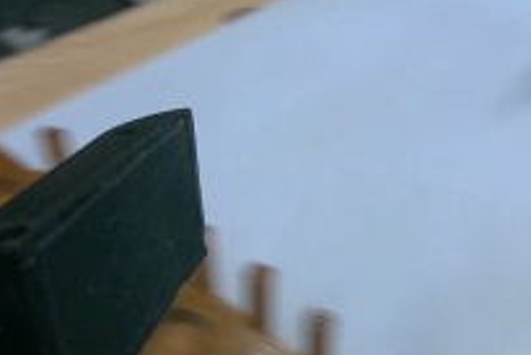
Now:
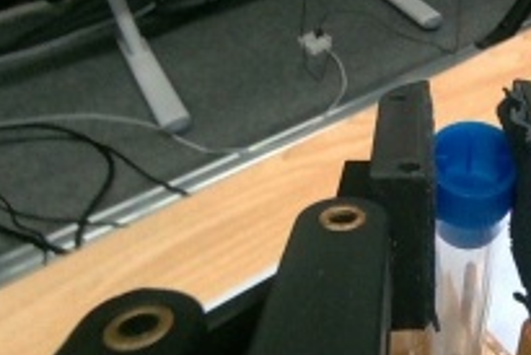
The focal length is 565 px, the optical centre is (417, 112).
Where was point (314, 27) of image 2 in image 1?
[20, 20]
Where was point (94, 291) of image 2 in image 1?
out of view
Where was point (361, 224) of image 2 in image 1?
on the gripper
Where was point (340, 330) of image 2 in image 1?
on the gripper
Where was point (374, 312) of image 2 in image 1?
on the gripper
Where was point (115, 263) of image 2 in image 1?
out of view
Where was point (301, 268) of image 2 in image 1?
on the gripper
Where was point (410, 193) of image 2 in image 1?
on the gripper
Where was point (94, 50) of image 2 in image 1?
out of view
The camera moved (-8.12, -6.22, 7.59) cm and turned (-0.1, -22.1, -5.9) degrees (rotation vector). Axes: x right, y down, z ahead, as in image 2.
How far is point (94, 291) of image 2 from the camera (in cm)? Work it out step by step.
Match in image 1: out of view, so can't triangulate
Depth by eye ≈ 31.2 cm
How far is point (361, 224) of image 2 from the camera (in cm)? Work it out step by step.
Match in image 1: it moves with the camera, so can't triangulate
Depth by eye ≈ 6.9 cm
